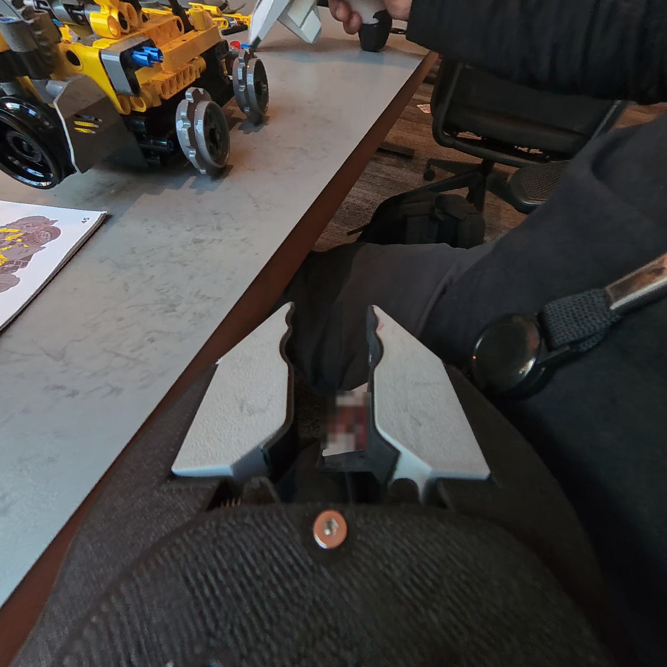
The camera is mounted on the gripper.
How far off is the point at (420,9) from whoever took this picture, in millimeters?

287 millimeters

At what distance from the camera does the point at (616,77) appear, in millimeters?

256 millimeters

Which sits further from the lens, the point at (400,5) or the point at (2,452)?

The point at (400,5)

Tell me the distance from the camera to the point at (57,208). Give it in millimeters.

144 millimeters

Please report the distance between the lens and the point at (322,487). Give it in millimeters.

91 millimeters

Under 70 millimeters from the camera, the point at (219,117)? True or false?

False

